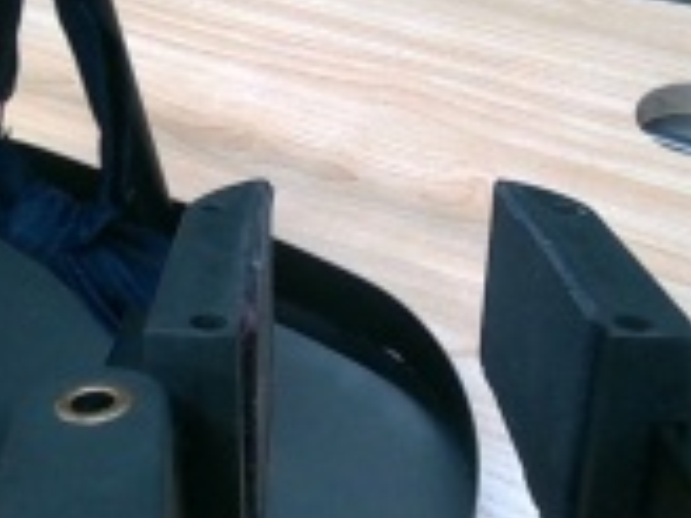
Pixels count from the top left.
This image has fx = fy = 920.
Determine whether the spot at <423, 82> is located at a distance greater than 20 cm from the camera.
yes
